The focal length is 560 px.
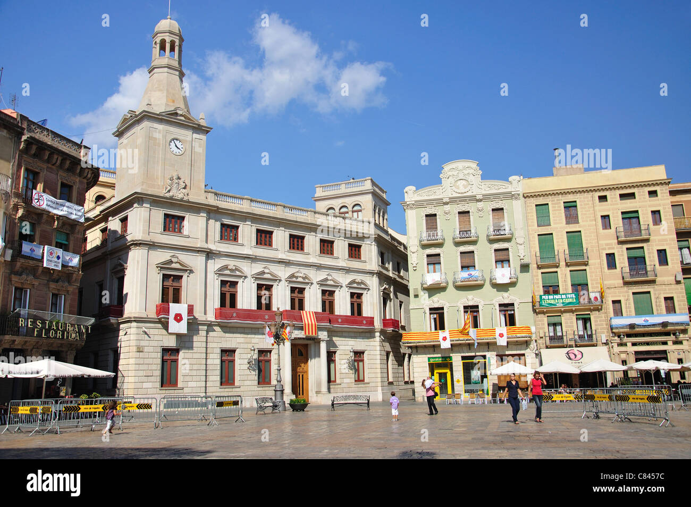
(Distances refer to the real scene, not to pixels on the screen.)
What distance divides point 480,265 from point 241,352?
18.4 meters

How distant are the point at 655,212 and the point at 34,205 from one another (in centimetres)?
3956

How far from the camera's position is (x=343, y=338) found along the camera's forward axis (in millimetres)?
42750

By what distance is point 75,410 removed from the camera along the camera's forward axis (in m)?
23.0

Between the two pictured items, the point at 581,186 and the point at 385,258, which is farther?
the point at 385,258

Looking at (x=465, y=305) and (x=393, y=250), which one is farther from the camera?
(x=393, y=250)

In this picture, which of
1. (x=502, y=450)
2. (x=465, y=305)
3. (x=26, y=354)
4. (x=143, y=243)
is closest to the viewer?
(x=502, y=450)

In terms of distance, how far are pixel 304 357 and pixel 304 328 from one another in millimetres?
2636

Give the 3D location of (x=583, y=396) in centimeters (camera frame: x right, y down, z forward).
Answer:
(991, 596, 2345)

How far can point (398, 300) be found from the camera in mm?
50875

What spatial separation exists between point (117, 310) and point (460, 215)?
25.2 metres

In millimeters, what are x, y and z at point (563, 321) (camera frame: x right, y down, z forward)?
(15254, 4719, 39344)

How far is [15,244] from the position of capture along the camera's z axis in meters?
29.1

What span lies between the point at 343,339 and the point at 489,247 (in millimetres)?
12975

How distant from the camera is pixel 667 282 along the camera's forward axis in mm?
38219

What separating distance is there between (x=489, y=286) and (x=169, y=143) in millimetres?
24601

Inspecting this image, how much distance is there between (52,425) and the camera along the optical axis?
68.5ft

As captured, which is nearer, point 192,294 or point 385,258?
point 192,294

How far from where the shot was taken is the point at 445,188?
43.4m

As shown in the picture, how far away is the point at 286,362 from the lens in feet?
128

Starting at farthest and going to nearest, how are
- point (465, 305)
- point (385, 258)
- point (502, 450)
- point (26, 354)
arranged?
point (385, 258) > point (465, 305) > point (26, 354) > point (502, 450)

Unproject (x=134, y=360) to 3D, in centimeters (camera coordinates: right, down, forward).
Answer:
(-1249, 635, 3328)

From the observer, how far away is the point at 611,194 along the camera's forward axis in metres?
40.4
